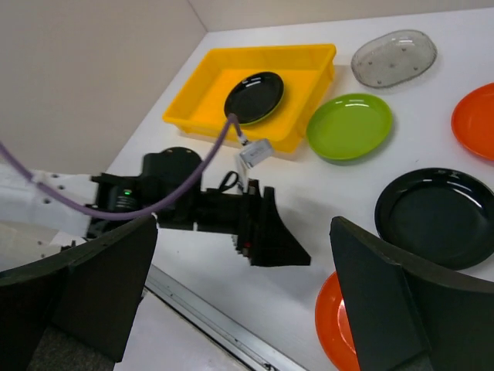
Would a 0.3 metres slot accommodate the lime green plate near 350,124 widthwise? Yes.
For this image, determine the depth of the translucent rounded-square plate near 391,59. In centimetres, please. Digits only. 59
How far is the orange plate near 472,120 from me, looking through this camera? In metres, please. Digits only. 0.46
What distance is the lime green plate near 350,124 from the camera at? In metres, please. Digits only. 0.55
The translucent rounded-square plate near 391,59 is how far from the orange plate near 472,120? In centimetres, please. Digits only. 21
